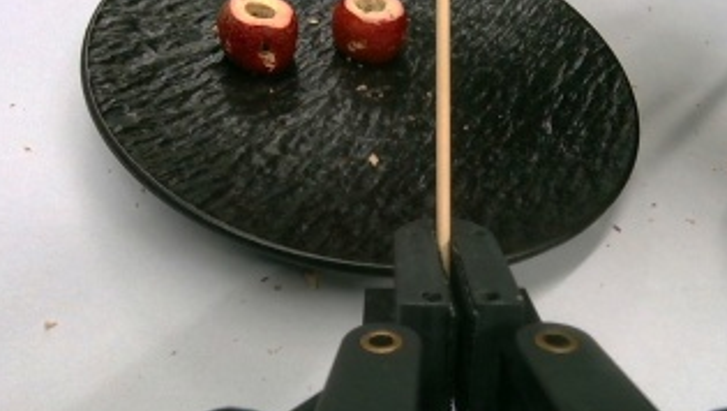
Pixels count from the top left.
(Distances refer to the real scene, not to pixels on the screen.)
What distance separates the point at x=63, y=26 from the point at x=497, y=377? Roughly 226mm.
Between the point at x=63, y=26 and the point at x=3, y=238, which is at greater depth? The point at x=63, y=26.
Which one is farther, camera-wise: the point at x=250, y=125 or the point at x=421, y=299? The point at x=250, y=125.
What margin of depth does the point at x=1, y=155 have over the point at x=497, y=377? Roughly 96mm.
